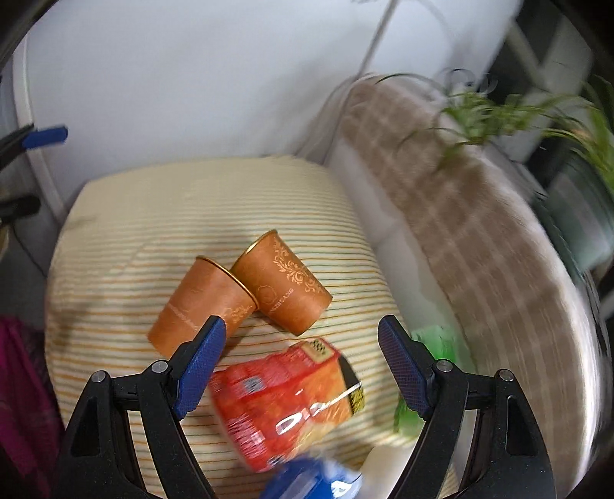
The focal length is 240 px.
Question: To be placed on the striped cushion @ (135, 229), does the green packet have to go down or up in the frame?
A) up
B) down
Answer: A

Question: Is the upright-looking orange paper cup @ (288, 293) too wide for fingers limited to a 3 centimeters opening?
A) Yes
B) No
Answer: A

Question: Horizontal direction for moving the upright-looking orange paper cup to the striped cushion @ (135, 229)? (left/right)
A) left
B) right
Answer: A

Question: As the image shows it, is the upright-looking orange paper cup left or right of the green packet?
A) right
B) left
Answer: B

